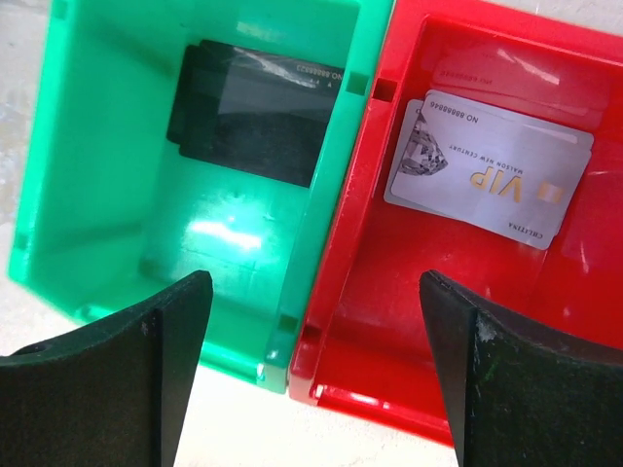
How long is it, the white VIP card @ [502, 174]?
The length of the white VIP card @ [502, 174] is about 91 mm.
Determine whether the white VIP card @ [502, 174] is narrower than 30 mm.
No.
